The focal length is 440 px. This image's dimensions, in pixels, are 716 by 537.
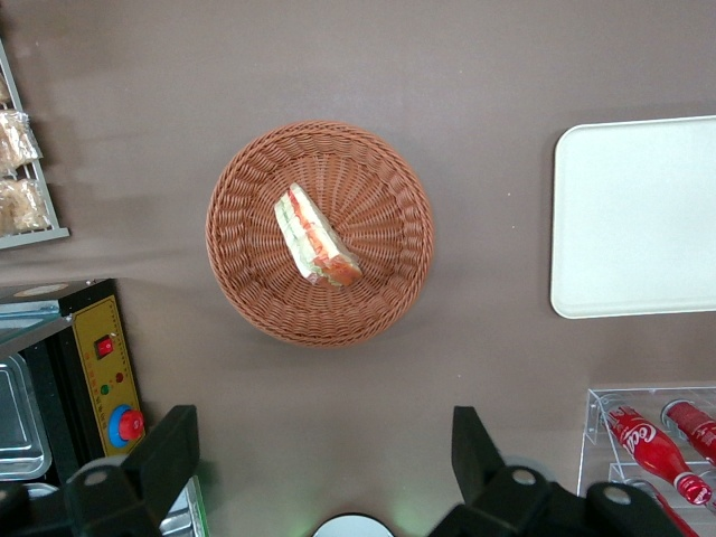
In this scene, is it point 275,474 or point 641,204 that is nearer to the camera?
point 641,204

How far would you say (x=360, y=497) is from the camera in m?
0.703

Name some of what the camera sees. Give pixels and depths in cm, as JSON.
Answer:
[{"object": "sandwich", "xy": [318, 235], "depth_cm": 50.1}, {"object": "tray", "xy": [638, 214], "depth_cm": 58.8}, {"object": "basket", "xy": [241, 190], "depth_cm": 56.7}]

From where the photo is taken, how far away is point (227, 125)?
0.578 m

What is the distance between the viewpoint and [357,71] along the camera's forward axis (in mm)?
558

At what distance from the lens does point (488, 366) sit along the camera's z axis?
646mm

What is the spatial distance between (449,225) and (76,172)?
1.710 ft

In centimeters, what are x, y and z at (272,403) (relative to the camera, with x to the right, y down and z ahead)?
(-13.7, 19.9, 66.9)

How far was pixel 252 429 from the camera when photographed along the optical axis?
2.230ft

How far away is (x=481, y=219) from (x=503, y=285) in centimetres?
10.1

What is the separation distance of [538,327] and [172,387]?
559mm

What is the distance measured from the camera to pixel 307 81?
56.3cm

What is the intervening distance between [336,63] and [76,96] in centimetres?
34.9

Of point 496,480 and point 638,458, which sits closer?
point 496,480

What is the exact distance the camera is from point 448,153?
578 millimetres

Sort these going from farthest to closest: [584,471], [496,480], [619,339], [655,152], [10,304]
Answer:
[584,471] > [619,339] > [655,152] > [10,304] > [496,480]

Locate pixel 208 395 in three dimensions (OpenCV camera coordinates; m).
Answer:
(-0.235, 0.187, 0.668)

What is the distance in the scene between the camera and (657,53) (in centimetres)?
54.4
